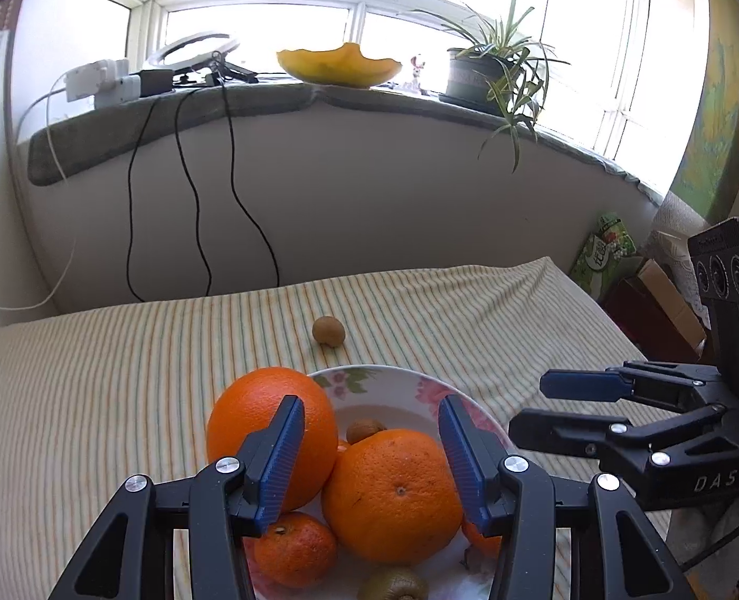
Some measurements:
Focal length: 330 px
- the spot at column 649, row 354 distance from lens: 56.6 cm
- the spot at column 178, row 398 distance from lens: 20.4 cm
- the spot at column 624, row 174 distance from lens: 59.4 cm
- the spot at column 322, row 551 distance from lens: 10.7 cm
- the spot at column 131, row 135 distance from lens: 27.5 cm
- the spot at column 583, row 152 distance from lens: 53.4 cm
